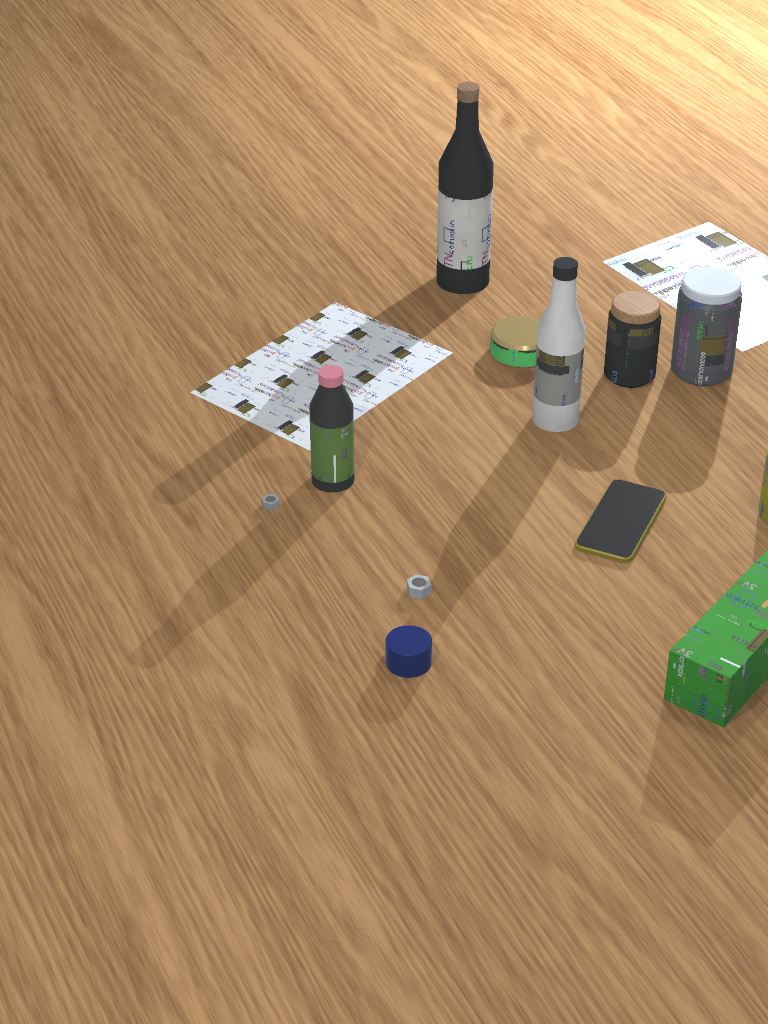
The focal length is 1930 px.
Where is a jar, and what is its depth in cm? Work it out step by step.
Location: (632, 339)
Edge pixels: (629, 387), (636, 291)
Apparent size = sqrt((636 - 629)**2 + (387 - 291)**2) = 96 px
True size ~ 12.6 cm
Depth = focal length * true size / apparent size = 1930 * 12.6 / 96 = 253.3 cm
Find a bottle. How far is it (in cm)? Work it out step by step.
Location: (559, 353)
Edge pixels: (537, 342), (583, 346)
Apparent size = sqrt((583 - 537)**2 + (346 - 342)**2) = 46 px
True size ~ 5.7 cm
Depth = focal length * true size / apparent size = 1930 * 5.7 / 46 = 239.2 cm
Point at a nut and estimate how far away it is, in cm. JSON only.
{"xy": [419, 586], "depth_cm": 223.3}
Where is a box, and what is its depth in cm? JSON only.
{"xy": [724, 651], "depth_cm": 203.6}
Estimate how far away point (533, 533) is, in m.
2.313
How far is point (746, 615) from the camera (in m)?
2.083
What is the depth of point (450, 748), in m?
2.022
